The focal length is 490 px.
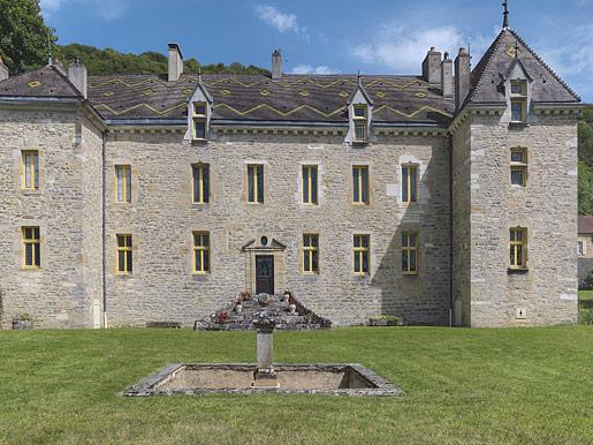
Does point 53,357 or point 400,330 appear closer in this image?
point 53,357

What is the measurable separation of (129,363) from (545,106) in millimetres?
19132

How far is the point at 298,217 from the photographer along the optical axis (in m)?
22.3

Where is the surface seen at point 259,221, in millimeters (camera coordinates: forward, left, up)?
(22049, 1697, 27)

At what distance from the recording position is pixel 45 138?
18.9 metres

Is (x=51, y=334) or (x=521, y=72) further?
(x=521, y=72)

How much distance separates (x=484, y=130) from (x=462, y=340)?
9.34m

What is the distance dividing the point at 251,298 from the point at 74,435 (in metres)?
15.3

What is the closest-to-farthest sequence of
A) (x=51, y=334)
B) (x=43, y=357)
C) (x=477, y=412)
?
(x=477, y=412), (x=43, y=357), (x=51, y=334)

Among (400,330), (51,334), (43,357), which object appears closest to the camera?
(43,357)

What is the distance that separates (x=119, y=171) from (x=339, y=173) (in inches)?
394

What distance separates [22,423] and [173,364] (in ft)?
13.4

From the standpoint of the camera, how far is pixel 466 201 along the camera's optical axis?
20.9 meters

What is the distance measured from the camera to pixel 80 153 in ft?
62.2

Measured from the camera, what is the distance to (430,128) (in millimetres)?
22771

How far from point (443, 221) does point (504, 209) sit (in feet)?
9.46

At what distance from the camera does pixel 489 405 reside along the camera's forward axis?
8093 millimetres

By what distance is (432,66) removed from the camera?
89.3ft

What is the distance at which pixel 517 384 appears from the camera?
9.70m

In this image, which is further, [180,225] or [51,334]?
[180,225]

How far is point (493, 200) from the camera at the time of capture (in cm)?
2066

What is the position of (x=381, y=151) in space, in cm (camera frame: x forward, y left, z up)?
(2276, -390, 327)

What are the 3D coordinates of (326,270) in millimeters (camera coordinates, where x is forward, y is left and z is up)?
(22286, -1344, -2184)
